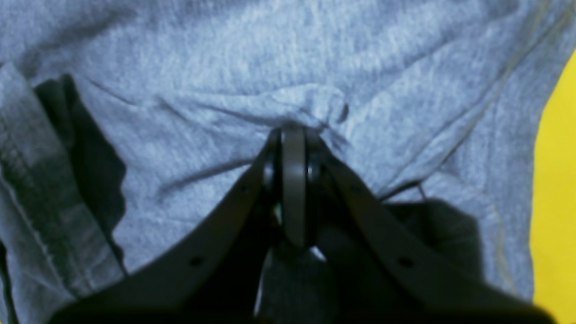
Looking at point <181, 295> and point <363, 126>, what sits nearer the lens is point <181, 295>.
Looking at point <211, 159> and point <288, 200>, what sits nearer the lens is point <288, 200>.
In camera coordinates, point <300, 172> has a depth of 9 cm.
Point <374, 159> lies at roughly 11 cm from the camera.
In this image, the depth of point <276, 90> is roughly 11 cm.
